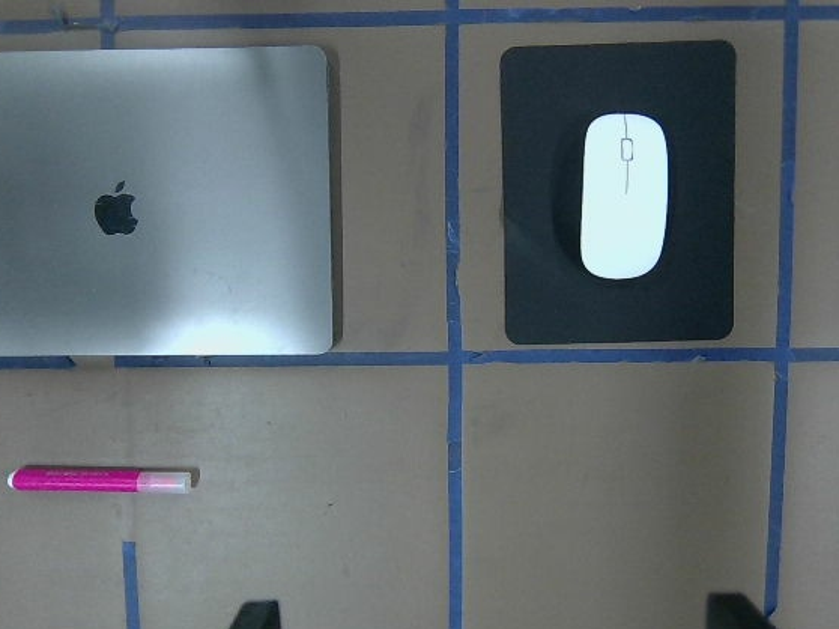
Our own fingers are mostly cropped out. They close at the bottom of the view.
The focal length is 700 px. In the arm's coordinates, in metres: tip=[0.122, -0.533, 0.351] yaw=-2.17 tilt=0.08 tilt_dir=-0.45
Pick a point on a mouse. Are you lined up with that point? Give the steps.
Mouse: at (626, 149)
Where the gripper would land: (462, 423)
Gap right in the image ≈ 0.115 m
Gap up in the image ≈ 0.189 m
Image right, in the arm's axes = (cos(yaw), sin(yaw)) = (cos(-2.17), sin(-2.17)) = (-0.564, -0.826)
Image up, in the arm's axes = (-sin(yaw), cos(yaw)) = (0.826, -0.564)
Move = gap right × image right + gap up × image up = 0.115 × (-0.564, -0.826) + 0.189 × (0.826, -0.564) = (0.091, -0.202) m
Target = tip + move = (0.122, -0.533) + (0.091, -0.202) = (0.213, -0.735) m
Length of the move = √(0.091² + (-0.202)²) = 0.222 m
Lined up (within 0.02 m)? 0.222 ≥ 0.02, so no
